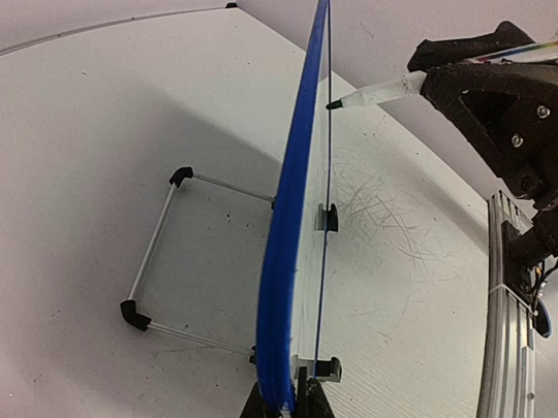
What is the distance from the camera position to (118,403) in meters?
0.190

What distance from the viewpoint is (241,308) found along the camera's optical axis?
0.916ft

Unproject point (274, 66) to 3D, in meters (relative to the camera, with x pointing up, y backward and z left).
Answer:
(0.251, -0.586, 0.009)

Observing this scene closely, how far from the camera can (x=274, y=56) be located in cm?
61.5

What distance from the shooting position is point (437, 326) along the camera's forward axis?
0.366m

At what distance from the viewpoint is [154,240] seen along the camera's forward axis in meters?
0.279

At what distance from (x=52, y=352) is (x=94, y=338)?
3.3 cm

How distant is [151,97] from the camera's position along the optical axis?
1.286 ft

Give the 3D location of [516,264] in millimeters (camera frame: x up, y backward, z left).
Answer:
(-97, -513, -414)

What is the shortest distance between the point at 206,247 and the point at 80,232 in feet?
0.358

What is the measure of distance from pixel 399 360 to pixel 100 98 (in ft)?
1.396

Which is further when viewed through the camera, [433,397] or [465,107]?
[433,397]

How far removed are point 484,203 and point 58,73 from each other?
0.776 metres

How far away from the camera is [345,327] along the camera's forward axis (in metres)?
0.312

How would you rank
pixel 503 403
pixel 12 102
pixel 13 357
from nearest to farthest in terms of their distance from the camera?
pixel 13 357, pixel 12 102, pixel 503 403

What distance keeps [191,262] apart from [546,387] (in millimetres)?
539

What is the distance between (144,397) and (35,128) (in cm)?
26.9

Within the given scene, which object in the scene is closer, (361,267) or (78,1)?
(361,267)

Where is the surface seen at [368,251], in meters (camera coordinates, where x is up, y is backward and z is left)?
(-0.049, -0.393, -0.102)

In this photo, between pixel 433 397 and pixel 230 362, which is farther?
pixel 433 397

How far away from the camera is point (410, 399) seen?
28.7cm

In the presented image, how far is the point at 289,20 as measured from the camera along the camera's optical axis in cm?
71.5

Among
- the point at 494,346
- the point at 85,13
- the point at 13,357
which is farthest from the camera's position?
the point at 85,13
